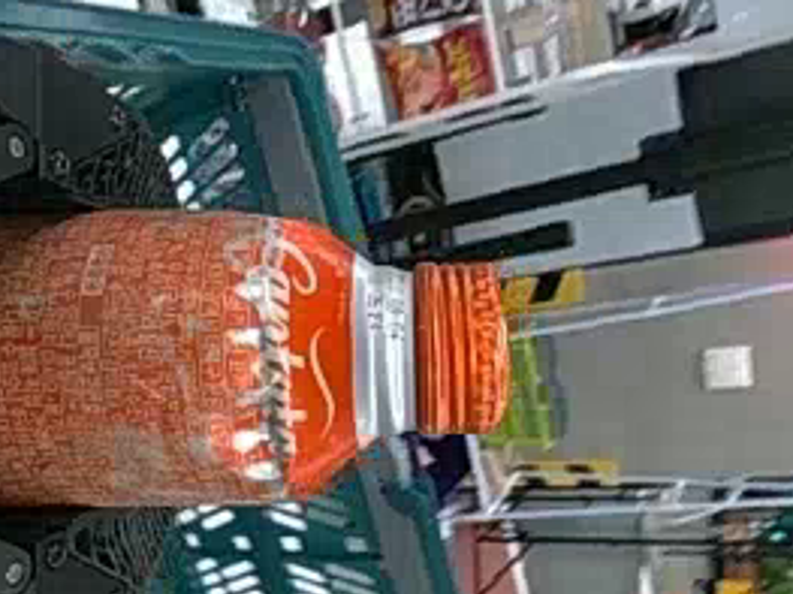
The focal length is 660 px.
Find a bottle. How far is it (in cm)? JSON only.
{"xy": [137, 357], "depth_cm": 12.4}
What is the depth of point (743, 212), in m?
1.181
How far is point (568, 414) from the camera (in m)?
2.175
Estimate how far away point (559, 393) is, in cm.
208.9
